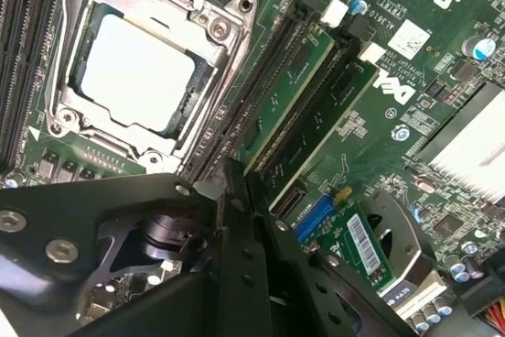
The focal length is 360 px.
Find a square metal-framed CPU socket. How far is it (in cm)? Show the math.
Pixel: (155, 54)
Edges: (76, 34), (225, 92)
Apparent size = sqrt((225 - 76)**2 + (92 - 34)**2) = 160 px
Actual size ~ 6.9 cm
Distance from the camera = focal length * actual size / apparent size = 360 * 6.9 / 160 = 15.5 cm
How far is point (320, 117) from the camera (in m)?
0.153
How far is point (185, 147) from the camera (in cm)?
18.3
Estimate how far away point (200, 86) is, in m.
0.163
